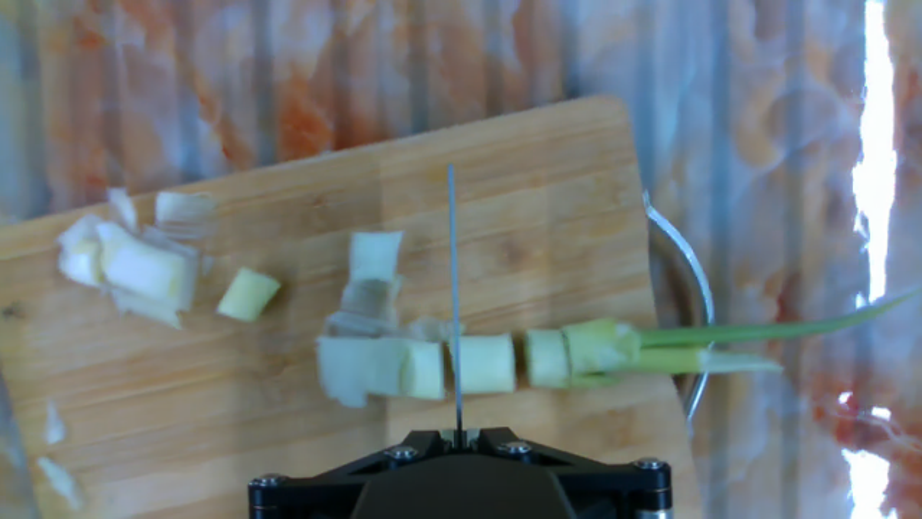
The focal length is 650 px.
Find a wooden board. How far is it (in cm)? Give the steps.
Pixel: (196, 408)
Edge pixels: (11, 396), (645, 254)
Size in the image = √((645 − 11)² + (396 − 254)²) = 650 px
True size ≈ 33.4 cm
Distance from the camera = focal length × true size / size in the image = 650 × 33.4 / 650 = 33.4 cm
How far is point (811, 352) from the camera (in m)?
0.358
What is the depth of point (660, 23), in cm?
34.2
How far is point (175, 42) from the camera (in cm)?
33.9
